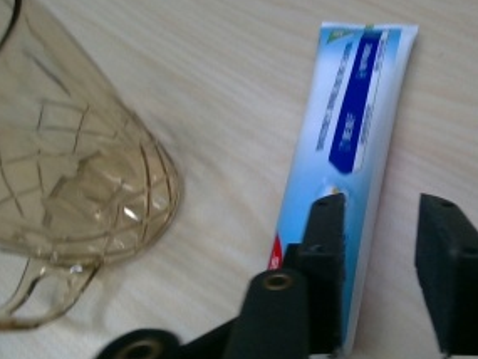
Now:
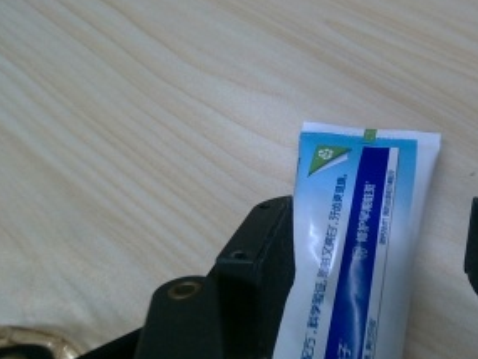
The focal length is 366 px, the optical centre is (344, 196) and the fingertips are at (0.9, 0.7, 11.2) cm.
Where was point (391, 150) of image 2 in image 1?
[383, 33]
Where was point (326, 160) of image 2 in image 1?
[338, 36]
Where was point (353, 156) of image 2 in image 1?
[356, 36]
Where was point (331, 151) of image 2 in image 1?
[342, 31]
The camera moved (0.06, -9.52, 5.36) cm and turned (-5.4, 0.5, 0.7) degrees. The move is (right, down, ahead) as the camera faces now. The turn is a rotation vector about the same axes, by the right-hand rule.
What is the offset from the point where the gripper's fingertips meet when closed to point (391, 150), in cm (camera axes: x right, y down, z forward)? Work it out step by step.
In image 1: (383, 33)
Lens distortion: small
With the camera's turn undone = (383, 33) rotated by (5.4, -0.5, -0.7) degrees = (379, -11)
Parallax in y = -11 - 150 = -161 px
Pixels from centre = -11 - 196 = -207 px
Depth = (focal length × move down - pixels from centre × move ahead) / parallax = (366 × (-9.52) - (-207) × 5.36) / (-161) = (-3484.32 - (-1109.52)) / (-161) = -2374.8 / (-161) = 14.8 cm
Right of the camera = (x - centre x) × depth / focal length = (391 - 344) × 14.8 / 366 = 1.9 cm
Down from the camera = (y - centre y) × depth / focal length = (150 - 196) × 14.8 / 366 = -1.9 cm
From the fingertips = (right, down, depth) - fingertips = (1.9, -1.9, 14.8) - (0.9, 0.7, 11.2) = (1.0, -2.6, 3.6) cm
Between the fingers? no
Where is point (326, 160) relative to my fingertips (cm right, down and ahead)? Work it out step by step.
In image 1: (338, 36)
Lens distortion: small
With the camera's turn undone = (338, 36) rotated by (5.4, -0.5, -0.7) degrees = (332, -7)
Parallax in y = -7 - 160 = -167 px
Pixels from centre = -7 - 196 = -203 px
Depth = (focal length × move down - pixels from centre × move ahead) / parallax = (366 × (-9.52) - (-203) × 5.36) / (-167) = (-3484.32 - (-1088.08)) / (-167) = -2396.24 / (-167) = 14.3 cm
Right of the camera = (x - centre x) × depth / focal length = (326 - 344) × 14.3 / 366 = -0.7 cm
Down from the camera = (y - centre y) × depth / focal length = (160 - 196) × 14.3 / 366 = -1.4 cm
From the fingertips = (right, down, depth) - fingertips = (-0.7, -1.4, 14.3) - (0.9, 0.7, 11.2) = (-1.6, -2.1, 3.1) cm
Between the fingers? no
